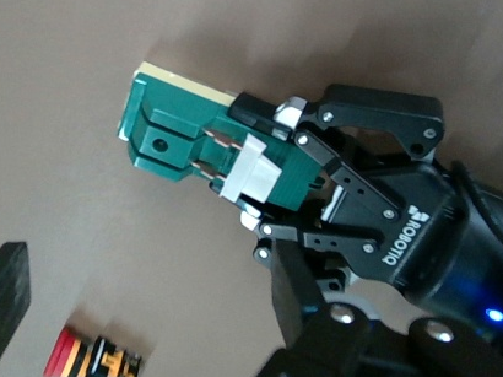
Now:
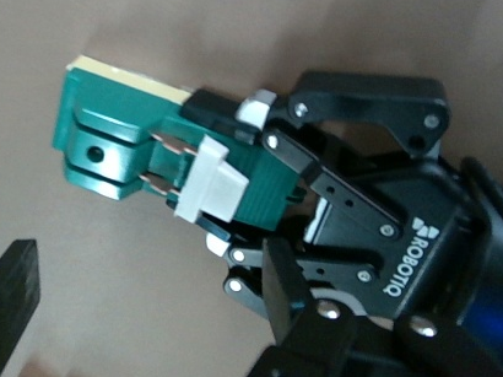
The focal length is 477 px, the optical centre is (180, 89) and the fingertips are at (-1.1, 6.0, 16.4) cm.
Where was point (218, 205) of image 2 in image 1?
[256, 189]
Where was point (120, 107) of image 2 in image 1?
[180, 108]
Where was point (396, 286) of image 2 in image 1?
[393, 257]
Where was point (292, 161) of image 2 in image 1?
[318, 156]
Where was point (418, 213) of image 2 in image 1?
[414, 201]
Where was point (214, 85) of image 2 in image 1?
[253, 89]
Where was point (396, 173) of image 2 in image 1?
[399, 170]
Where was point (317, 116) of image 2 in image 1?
[340, 122]
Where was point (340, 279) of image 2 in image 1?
[349, 250]
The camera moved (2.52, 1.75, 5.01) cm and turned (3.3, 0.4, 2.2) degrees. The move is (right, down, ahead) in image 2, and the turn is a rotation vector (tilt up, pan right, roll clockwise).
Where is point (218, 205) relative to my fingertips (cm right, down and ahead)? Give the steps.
Same point in image 1: (256, 189)
Lens distortion: small
With the camera's turn undone = (256, 189) rotated by (-3.3, -0.4, -2.2) degrees = (258, 215)
Disparity in x = 258 − 218 = 40 px
Pixels from centre = 258 − 180 = 78 px
Depth = (focal length × move right − pixels from centre × move ahead) / disparity = (477 × 2.52 − 78 × 5.01) / 40 = (1202.04 − 390.78) / 40 = 811.26 / 40 = 20.3 cm
Right of the camera = (x − centre x) × depth / focal length = (218 − 180) × 20.3 / 477 = 1.6 cm
Down from the camera = (y − centre y) × depth / focal length = (205 − 89) × 20.3 / 477 = 4.9 cm
Offset = (right, down, depth) − fingertips = (1.6, 4.9, 20.3) − (-1.1, 6.0, 16.4) = (2.7, -1.1, 3.9) cm
If I closed now, would that point be between the fingertips? no
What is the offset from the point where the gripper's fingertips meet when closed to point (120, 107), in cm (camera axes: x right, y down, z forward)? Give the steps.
Same point in image 1: (180, 108)
Lens distortion: small
With the camera's turn undone = (180, 108) rotated by (-3.3, -0.4, -2.2) degrees = (178, 136)
Disparity in x = 178 − 120 = 58 px
Pixels from centre = 178 − 180 = -2 px
Depth = (focal length × move right − pixels from centre × move ahead) / disparity = (477 × 2.52 − (-2) × 5.01) / 58 = (1202.04 − (-10.02)) / 58 = 1212.06 / 58 = 20.9 cm
Right of the camera = (x − centre x) × depth / focal length = (120 − 180) × 20.9 / 477 = -2.6 cm
Down from the camera = (y − centre y) × depth / focal length = (107 − 89) × 20.9 / 477 = 0.8 cm
Offset = (right, down, depth) − fingertips = (-2.6, 0.8, 20.9) − (-1.1, 6.0, 16.4) = (-1.5, -5.2, 4.5) cm
If I closed now, would that point be between the fingertips? no
